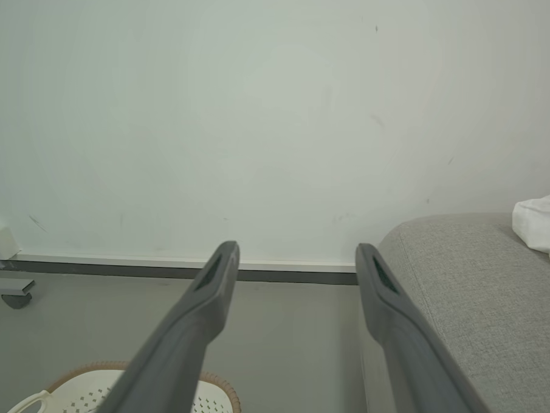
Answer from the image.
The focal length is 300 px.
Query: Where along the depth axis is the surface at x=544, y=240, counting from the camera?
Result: 11.0 inches
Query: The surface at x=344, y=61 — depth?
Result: 22.0 inches
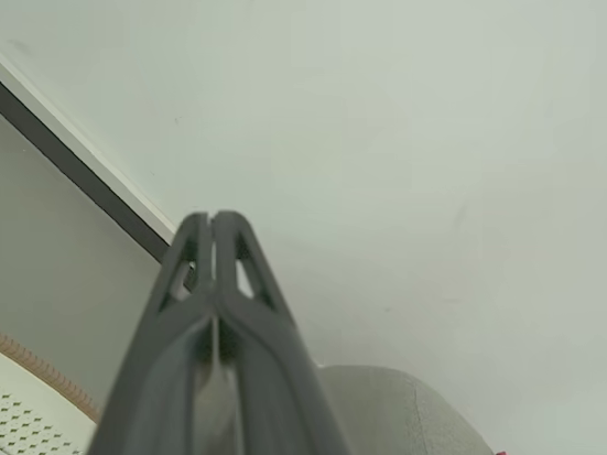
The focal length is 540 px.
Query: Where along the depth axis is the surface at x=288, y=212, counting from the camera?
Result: 31.5 inches
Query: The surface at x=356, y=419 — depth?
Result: 25.6 inches
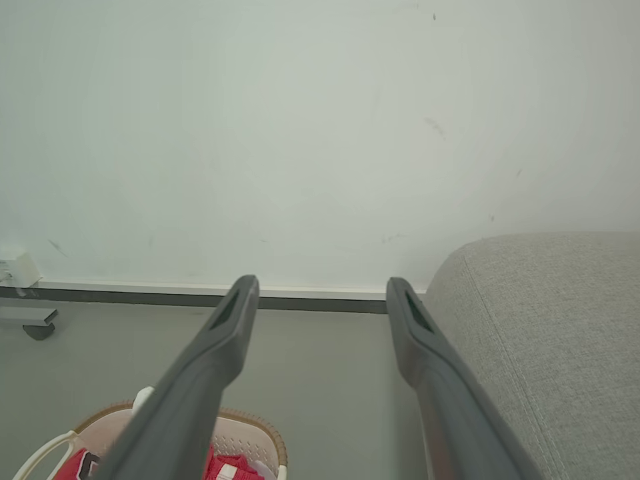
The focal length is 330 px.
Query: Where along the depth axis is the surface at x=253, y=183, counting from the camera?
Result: 26.3 inches
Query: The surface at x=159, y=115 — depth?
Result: 24.7 inches
